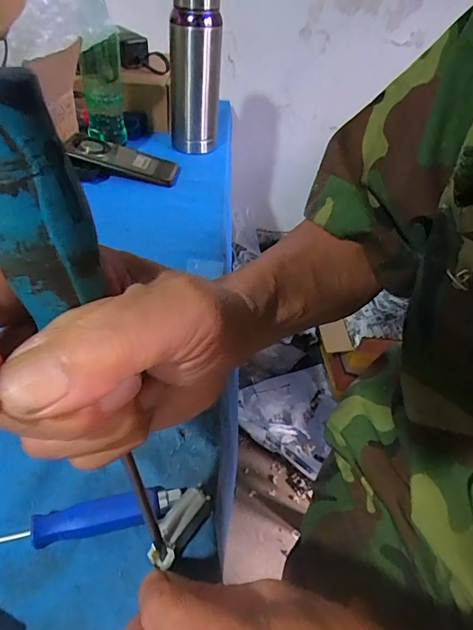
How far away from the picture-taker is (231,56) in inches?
34.76

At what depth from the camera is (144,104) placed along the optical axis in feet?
2.432

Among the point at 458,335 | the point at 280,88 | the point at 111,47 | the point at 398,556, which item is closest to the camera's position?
the point at 458,335

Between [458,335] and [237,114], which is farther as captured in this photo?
[237,114]

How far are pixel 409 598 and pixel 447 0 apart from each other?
3.342 ft

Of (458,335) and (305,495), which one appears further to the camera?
(305,495)

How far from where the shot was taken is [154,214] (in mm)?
565

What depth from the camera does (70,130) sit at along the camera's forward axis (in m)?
0.629

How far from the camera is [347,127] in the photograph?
1.100ft

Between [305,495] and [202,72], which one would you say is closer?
[202,72]

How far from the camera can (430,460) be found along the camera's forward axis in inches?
12.25

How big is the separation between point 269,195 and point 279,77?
273mm

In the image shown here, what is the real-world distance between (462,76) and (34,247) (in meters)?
0.257

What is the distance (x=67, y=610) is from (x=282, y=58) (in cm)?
99.3

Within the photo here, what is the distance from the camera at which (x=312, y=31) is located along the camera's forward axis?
0.885 metres

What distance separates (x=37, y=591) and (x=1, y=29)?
844 millimetres

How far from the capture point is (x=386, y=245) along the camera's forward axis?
1.068 feet

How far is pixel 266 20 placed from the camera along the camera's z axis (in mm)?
858

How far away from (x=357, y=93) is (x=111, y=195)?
65.8 centimetres

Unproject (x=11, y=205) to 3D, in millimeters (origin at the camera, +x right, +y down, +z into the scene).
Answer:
(-58, -28, 108)

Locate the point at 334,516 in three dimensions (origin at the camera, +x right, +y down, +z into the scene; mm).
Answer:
(77, 159, 345)

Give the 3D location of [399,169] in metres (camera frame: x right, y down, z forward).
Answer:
(0.111, -0.100, 0.295)

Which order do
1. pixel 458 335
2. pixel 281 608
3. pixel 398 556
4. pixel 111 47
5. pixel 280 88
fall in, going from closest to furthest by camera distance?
pixel 281 608
pixel 458 335
pixel 398 556
pixel 111 47
pixel 280 88
